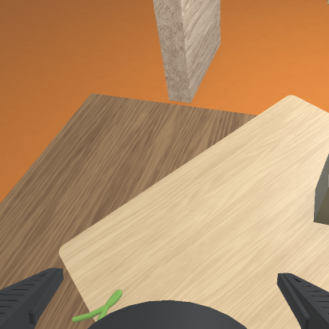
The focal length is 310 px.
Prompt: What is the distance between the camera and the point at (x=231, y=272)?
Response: Roughly 0.37 m

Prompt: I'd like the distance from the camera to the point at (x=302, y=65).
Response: Roughly 1.87 m

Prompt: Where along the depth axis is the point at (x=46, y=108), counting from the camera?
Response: Roughly 1.95 m

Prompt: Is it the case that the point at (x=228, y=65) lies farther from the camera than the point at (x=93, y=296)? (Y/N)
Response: Y

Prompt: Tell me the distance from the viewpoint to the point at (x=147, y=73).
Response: Roughly 2.06 m

